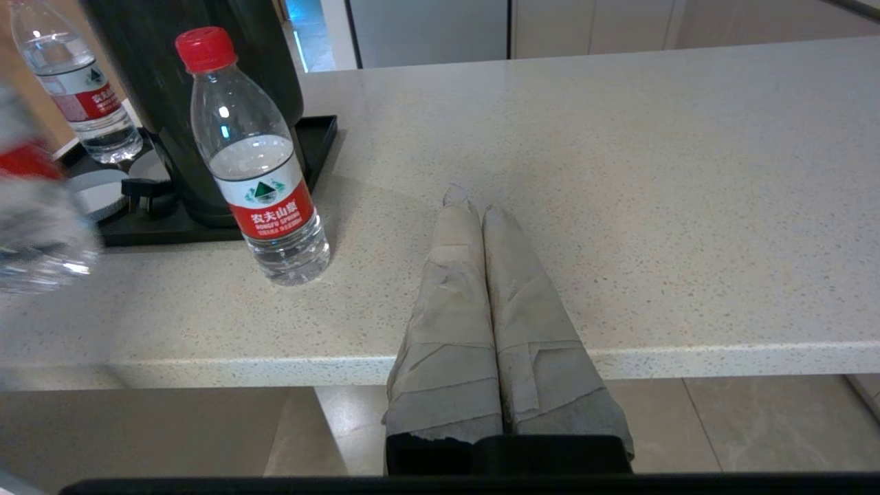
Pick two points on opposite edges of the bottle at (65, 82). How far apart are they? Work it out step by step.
Actual span ≈ 6.2 cm
Endpoints: (48, 94), (95, 62)
Apparent span = √((95 − 48)² + (94 − 62)²) = 57 px
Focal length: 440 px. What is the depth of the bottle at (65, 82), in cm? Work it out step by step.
Depth = focal length × actual span ÷ apparent span = 440 × 6.2 ÷ 57 = 47.9 cm
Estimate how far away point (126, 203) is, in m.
0.492
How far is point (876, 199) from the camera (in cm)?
41.3
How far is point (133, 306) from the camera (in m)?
0.388
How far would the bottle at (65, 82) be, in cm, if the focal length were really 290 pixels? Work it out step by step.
Depth = focal length × actual span ÷ apparent span = 290 × 6.2 ÷ 57 = 31.5 cm
